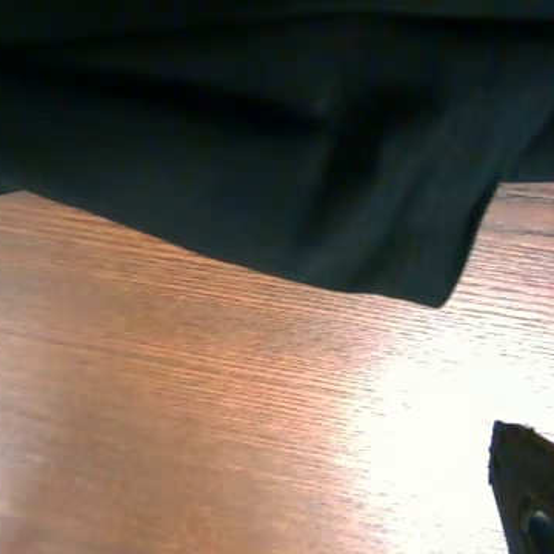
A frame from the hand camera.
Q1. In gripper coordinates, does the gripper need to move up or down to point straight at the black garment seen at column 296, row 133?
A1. Move up.

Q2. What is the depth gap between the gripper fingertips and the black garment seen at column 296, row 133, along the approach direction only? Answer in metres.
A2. 0.091 metres or so.

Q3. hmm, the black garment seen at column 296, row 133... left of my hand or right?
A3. Right for the black garment seen at column 296, row 133.

